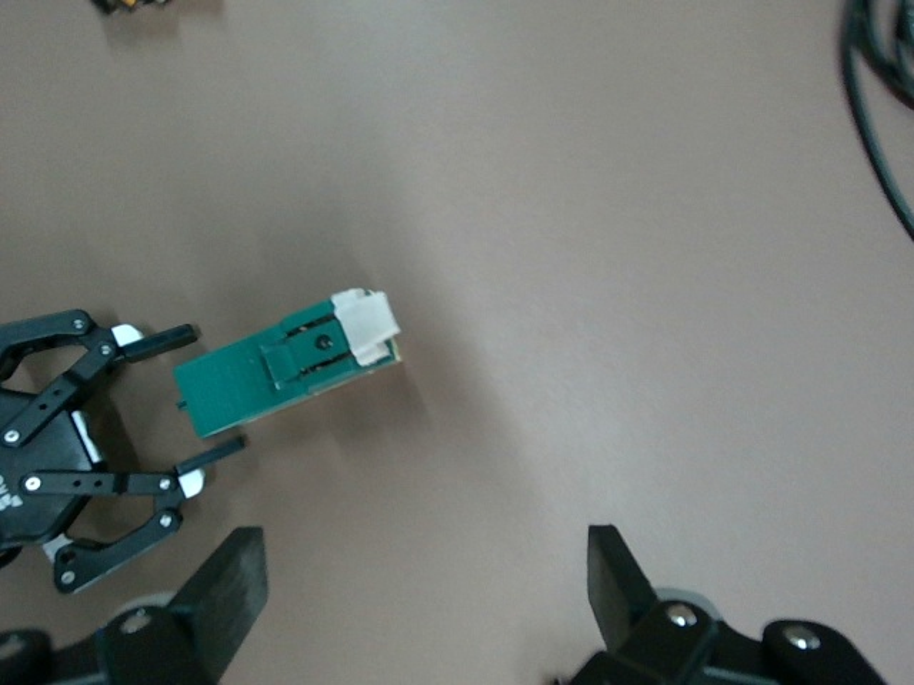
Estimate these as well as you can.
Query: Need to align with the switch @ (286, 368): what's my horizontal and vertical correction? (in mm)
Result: Left 84 mm and up 30 mm.
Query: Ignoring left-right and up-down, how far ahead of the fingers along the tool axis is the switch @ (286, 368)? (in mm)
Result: 145 mm.
